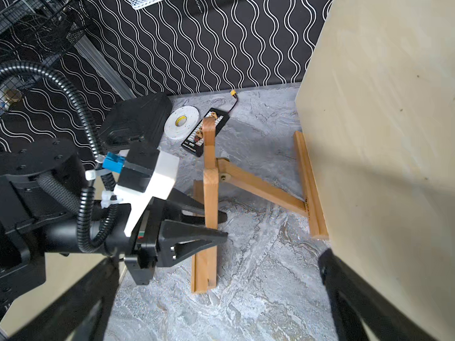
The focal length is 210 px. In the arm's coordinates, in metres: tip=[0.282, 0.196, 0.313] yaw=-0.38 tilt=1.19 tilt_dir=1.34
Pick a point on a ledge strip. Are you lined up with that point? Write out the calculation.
Ledge strip: pixel (310, 187)
Where the gripper would land if lowered straight down: (294, 318)
Error right in the picture ~ 0.065 m
Error up in the picture ~ 0.160 m
Picture right, in the arm's axes = (cos(yaw), sin(yaw)) = (cos(-0.38), sin(-0.38)) = (0.929, -0.371)
Picture up, in the arm's axes = (-sin(yaw), cos(yaw)) = (0.371, 0.929)
Move = error right * picture right + error up * picture up = 0.065 * (0.929, -0.371) + 0.160 * (0.371, 0.929) = (0.120, 0.125) m
New position = tip + move = (0.282, 0.196) + (0.120, 0.125) = (0.402, 0.321) m
Length of the move = sqrt(0.120**2 + 0.125**2) = 0.173 m
Lined up (within 0.02 m)? 0.173 >= 0.02, so no
